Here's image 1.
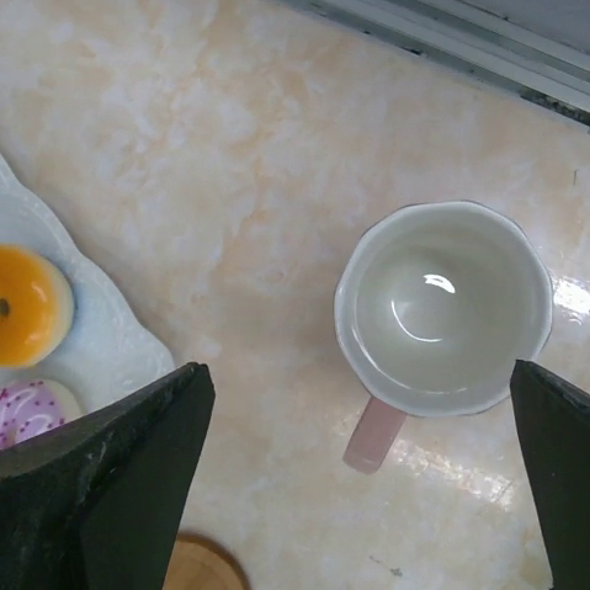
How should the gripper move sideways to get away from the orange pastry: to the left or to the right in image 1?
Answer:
Right.
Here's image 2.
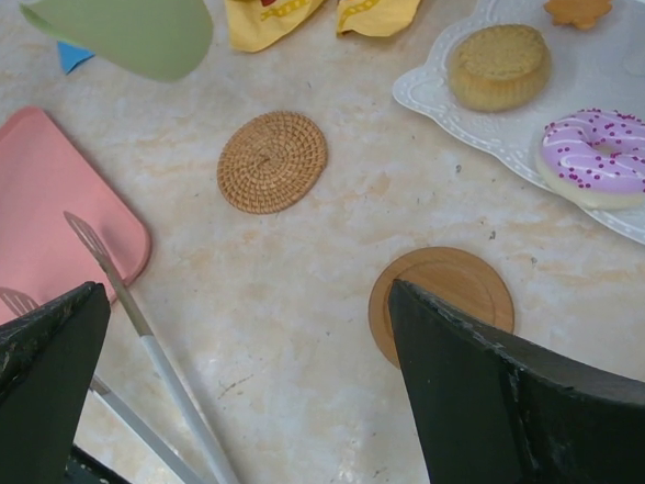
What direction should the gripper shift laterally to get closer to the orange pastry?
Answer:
Right.
